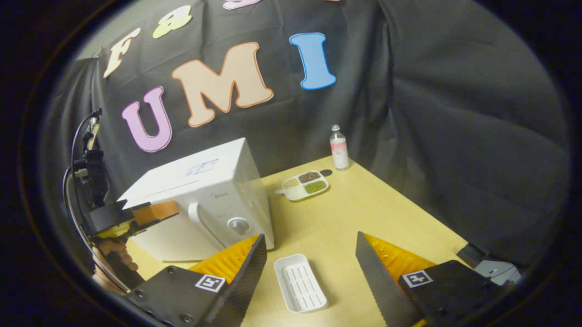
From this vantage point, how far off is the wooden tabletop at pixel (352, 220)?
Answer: It's 0.410 m away.
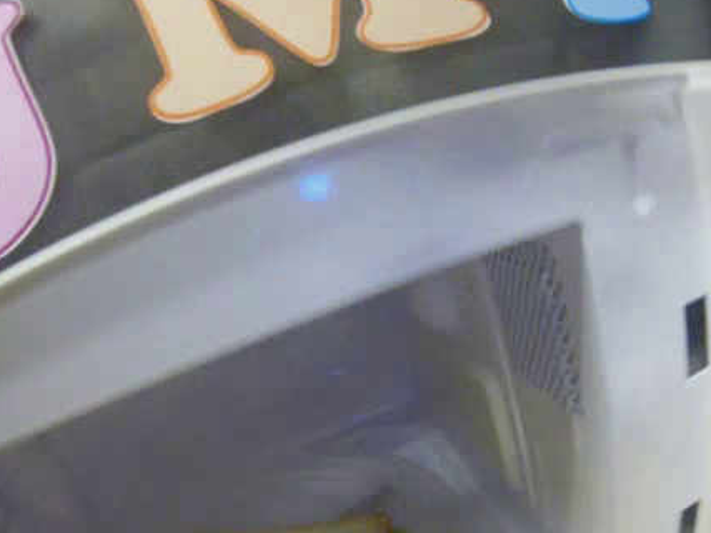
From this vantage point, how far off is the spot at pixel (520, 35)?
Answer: It's 0.530 m away.
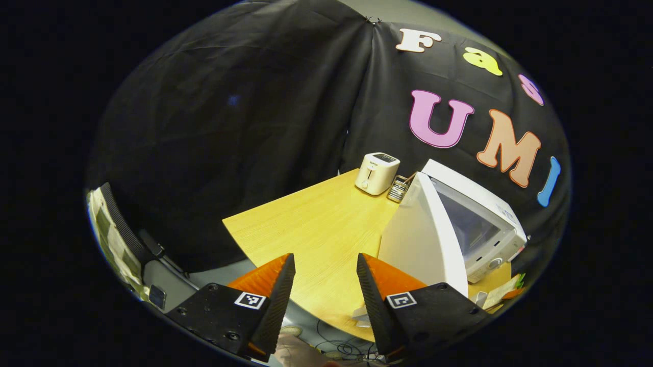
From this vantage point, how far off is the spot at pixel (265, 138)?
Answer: It's 0.582 m away.
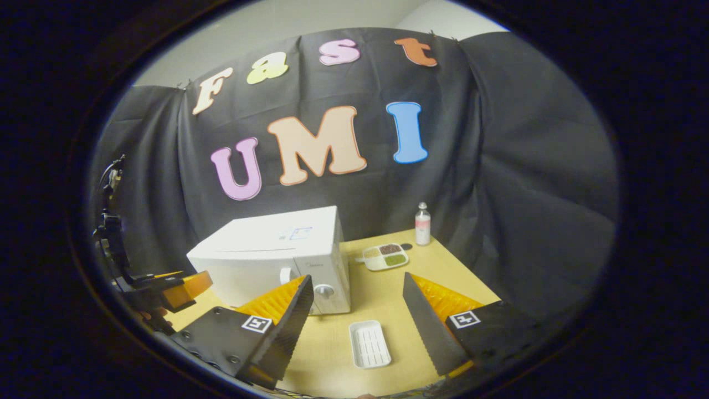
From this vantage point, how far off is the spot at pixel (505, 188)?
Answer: It's 0.592 m away.
